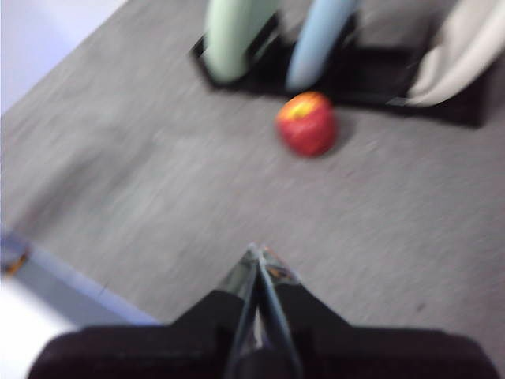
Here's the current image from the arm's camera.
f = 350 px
Input: sideways offset the apple vs gripper
(Unit: cm)
Output: 5.4 cm right
Input: tcp to the apple along the approach axis, how far
(Unit: cm)
Output: approx. 28.9 cm
